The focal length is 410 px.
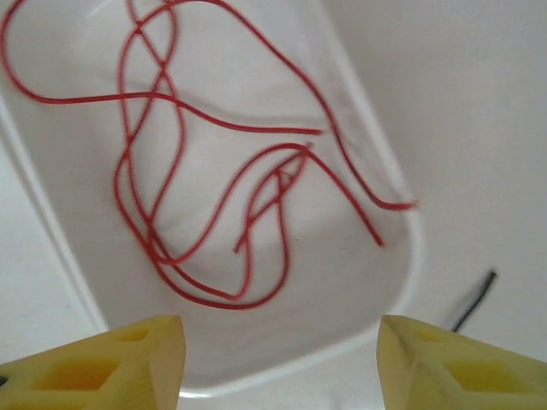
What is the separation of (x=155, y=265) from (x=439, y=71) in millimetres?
201

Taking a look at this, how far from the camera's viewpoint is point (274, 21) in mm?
229

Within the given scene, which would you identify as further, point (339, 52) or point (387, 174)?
point (339, 52)

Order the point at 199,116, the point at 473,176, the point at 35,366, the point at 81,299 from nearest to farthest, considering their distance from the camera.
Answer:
the point at 35,366 → the point at 81,299 → the point at 473,176 → the point at 199,116

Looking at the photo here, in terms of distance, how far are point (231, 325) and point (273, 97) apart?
0.469 feet

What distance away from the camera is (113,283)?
218 millimetres

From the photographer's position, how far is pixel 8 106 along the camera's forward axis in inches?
7.92

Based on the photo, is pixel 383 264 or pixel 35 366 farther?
pixel 383 264

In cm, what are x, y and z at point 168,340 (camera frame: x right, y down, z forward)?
(-2.1, 2.8, 8.4)

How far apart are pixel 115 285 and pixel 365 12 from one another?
0.204m

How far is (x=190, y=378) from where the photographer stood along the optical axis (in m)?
0.203

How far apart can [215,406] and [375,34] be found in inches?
9.85

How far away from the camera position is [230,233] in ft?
0.819

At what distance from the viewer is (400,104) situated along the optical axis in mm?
225

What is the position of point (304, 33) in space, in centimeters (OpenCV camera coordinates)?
(1.7, -9.7, 22.4)

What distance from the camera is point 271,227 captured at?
0.802 ft

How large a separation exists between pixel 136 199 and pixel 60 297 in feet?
0.305

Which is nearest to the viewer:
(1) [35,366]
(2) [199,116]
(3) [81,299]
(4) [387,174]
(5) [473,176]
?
(1) [35,366]

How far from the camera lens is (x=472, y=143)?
22.1cm

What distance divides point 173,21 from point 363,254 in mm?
179

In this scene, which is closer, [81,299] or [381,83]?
[81,299]

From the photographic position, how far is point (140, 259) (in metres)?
0.247

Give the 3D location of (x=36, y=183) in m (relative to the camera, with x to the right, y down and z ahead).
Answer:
(-0.117, -0.010, 0.199)
